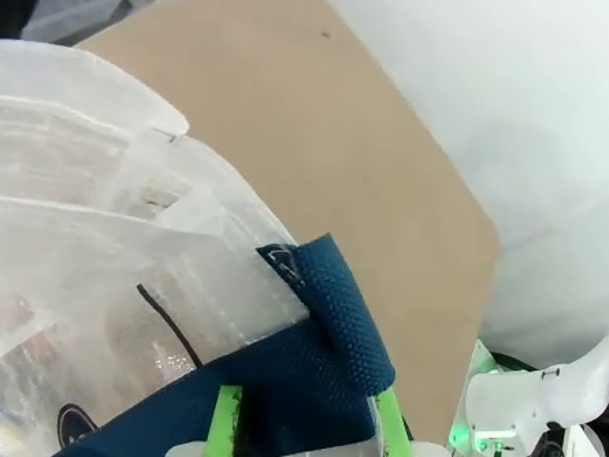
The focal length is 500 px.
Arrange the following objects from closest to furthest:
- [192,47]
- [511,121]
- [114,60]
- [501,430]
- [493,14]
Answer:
[114,60]
[192,47]
[501,430]
[493,14]
[511,121]

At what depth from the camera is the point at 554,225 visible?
1.29 m

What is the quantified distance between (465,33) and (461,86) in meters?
0.14

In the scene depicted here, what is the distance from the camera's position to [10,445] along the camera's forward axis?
26.4 cm

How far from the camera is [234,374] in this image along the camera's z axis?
0.15 metres

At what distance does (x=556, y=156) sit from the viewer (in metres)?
1.18

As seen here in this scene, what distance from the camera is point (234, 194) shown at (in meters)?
0.16

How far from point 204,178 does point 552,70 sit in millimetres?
1155

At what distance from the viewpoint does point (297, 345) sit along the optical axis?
0.14m

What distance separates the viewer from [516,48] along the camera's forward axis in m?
1.08

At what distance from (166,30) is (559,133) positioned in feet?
3.38

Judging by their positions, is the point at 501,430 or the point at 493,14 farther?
the point at 493,14

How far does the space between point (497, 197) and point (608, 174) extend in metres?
0.33

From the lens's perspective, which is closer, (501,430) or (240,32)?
(240,32)

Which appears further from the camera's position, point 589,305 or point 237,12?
point 589,305

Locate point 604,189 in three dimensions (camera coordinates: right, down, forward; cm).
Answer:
(79.8, -11.8, 116.0)

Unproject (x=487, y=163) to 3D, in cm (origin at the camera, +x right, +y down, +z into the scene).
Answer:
(50.0, -18.4, 129.1)

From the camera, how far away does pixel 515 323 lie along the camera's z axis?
5.172ft

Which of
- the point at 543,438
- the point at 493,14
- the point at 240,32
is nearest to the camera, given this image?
the point at 240,32

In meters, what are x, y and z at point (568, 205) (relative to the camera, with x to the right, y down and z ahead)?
(0.728, -0.073, 1.240)

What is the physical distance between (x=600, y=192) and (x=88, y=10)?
5.161ft

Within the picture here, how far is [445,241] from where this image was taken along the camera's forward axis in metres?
0.69

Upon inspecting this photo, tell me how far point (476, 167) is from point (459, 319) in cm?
77.8
